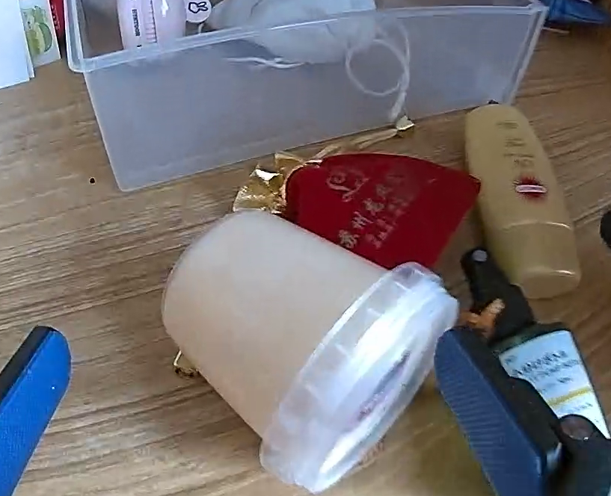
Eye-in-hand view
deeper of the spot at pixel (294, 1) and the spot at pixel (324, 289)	the spot at pixel (294, 1)
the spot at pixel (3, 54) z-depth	9.1 inches
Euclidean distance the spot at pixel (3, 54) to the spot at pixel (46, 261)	6.6 inches
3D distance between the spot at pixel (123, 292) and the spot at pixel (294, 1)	7.6 inches
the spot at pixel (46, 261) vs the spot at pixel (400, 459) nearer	the spot at pixel (400, 459)
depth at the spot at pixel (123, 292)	6.7 inches
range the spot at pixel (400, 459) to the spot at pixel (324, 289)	3.1 inches
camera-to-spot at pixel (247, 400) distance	4.2 inches
